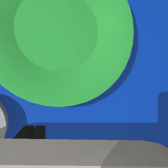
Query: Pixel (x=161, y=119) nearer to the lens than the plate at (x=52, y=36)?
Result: no
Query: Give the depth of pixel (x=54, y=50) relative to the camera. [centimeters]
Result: approx. 17.2 centimeters
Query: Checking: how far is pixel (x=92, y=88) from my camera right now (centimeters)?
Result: approx. 17.2 centimeters
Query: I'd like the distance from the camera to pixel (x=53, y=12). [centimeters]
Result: approx. 17.3 centimeters
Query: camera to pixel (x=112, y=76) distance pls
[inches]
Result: approx. 7.0 inches
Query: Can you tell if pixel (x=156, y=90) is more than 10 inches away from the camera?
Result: no
